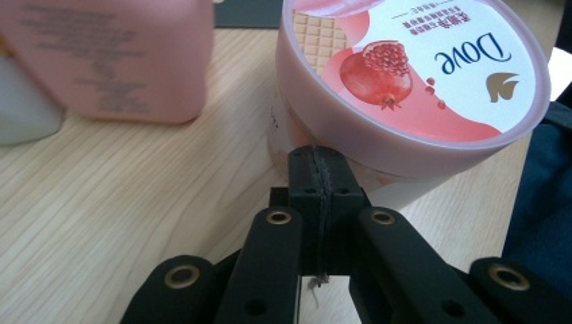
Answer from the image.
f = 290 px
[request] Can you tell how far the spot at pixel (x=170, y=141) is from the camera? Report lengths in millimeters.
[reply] Its depth is about 147 millimeters.
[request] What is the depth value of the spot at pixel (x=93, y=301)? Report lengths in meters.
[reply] Somewhere near 0.112 meters.
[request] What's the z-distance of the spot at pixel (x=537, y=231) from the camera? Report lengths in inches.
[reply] Close to 7.1 inches.
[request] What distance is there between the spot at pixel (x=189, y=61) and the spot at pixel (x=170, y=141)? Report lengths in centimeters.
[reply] Approximately 4.7 centimeters.
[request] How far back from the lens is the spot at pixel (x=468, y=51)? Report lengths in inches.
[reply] Around 3.5 inches.
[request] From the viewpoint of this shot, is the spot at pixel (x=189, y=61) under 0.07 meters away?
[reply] No
